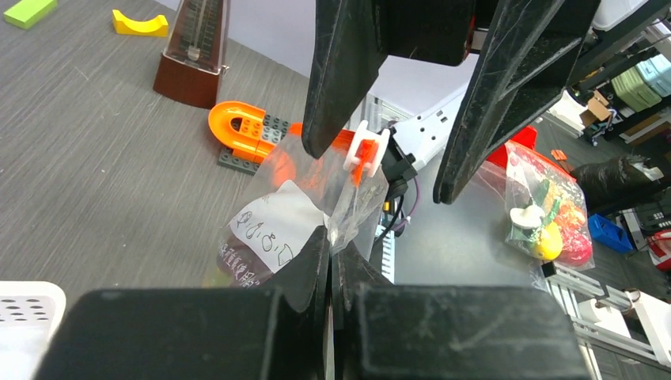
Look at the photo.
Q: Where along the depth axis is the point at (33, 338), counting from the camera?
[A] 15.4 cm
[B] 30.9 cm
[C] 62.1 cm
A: B
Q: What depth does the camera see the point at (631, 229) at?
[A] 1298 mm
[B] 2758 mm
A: B
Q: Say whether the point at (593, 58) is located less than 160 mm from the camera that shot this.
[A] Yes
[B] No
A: B
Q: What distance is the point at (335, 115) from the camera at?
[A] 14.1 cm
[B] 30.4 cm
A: A
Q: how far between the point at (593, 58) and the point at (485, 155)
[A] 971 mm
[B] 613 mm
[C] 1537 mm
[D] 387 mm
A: D
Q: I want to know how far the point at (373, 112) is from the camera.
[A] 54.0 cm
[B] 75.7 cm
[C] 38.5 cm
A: B
